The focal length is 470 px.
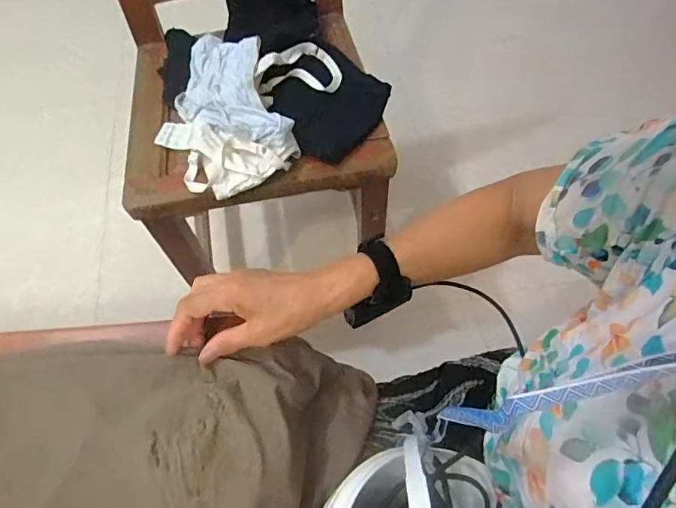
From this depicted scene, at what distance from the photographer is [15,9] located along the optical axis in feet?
4.92

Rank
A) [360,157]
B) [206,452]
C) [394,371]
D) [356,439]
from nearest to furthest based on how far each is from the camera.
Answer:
[206,452] < [356,439] < [360,157] < [394,371]

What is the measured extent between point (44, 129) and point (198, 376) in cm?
119.2

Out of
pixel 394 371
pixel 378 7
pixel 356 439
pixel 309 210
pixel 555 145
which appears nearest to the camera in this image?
pixel 356 439

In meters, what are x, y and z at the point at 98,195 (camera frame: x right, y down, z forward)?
(-0.599, -0.147, 1.180)

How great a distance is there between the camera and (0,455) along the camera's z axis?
393 mm

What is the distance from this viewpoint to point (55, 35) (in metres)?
1.40

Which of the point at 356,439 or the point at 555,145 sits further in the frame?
the point at 555,145

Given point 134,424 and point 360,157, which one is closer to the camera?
point 134,424

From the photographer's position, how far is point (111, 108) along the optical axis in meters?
1.27

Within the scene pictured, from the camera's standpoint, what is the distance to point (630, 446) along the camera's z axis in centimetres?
25.3

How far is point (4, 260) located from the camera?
1060 millimetres

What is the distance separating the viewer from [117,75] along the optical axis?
1.30 metres

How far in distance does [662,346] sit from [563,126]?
1149 millimetres

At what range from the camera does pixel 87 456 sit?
39.1cm

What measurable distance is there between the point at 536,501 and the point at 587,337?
0.12m

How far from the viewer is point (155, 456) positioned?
38.6 centimetres

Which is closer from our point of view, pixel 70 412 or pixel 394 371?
pixel 70 412

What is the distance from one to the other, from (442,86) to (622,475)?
1.66m

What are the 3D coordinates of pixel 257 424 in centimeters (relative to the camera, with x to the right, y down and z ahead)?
(-6.8, 14.3, 39.6)

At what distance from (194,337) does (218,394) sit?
5.5 centimetres

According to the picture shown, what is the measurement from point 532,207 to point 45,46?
5.028ft

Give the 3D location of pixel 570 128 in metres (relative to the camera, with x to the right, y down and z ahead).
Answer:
(0.597, -0.323, 1.214)
